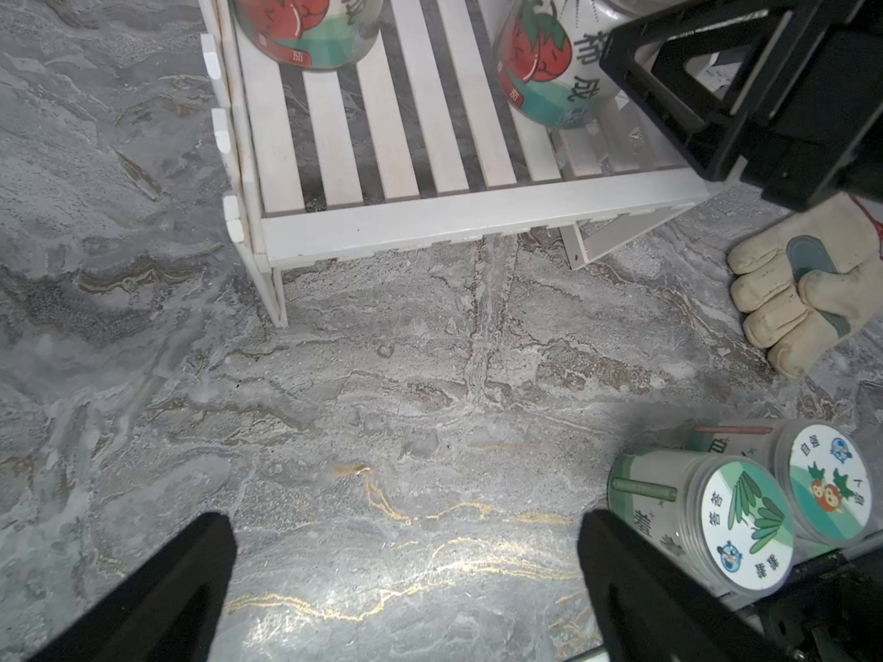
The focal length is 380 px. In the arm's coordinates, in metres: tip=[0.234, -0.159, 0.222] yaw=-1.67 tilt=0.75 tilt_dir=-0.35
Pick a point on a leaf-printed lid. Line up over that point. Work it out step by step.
Leaf-printed lid: pixel (746, 521)
Where the gripper would land: (347, 461)
Error right in the picture ≈ 0.266 m
Error up in the picture ≈ -0.037 m
Picture right, in the arm's axes = (cos(yaw), sin(yaw)) = (cos(-1.67), sin(-1.67)) = (-0.099, -0.995)
Picture up, in the arm's axes = (-sin(yaw), cos(yaw)) = (0.995, -0.099)
Move = error right · picture right + error up · picture up = 0.266 · (-0.099, -0.995) + (-0.037) · (0.995, -0.099) = (-0.063, -0.261) m
Target = tip + move = (0.234, -0.159) + (-0.063, -0.261) = (0.171, -0.420) m
Distance to move = √((-0.063)² + (-0.261)²) = 0.268 m
Lined up already (within 0.02 m)? 0.268 ≥ 0.02, so no
